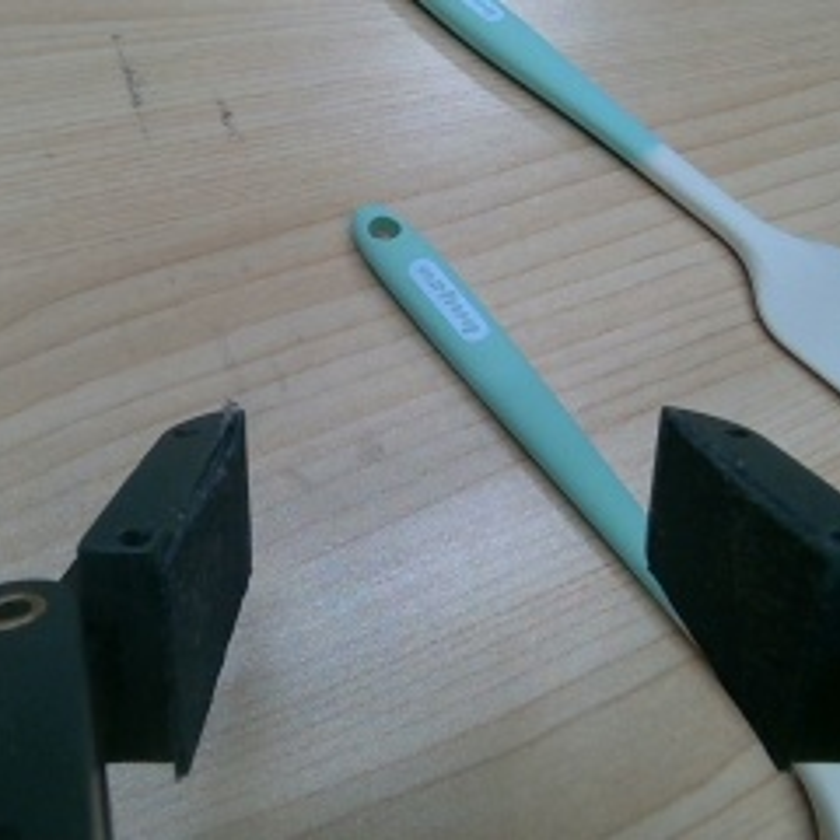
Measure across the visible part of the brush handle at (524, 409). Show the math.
Actual size ≈ 1.2 cm
Edges: (505, 426), (548, 390)
Size in pixels = sqrt((548 - 505)^2 + (426 - 390)^2) = 56 px
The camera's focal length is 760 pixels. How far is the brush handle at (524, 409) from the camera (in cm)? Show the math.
Depth = focal length * actual size / size in pixels = 760 * 1.2 / 56 = 16.3 cm
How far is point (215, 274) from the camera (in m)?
0.174
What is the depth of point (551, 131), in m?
0.207
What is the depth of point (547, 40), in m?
0.225
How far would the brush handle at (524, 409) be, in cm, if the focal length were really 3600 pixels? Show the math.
Depth = focal length * actual size / size in pixels = 3600 * 1.2 / 56 = 77.1 cm
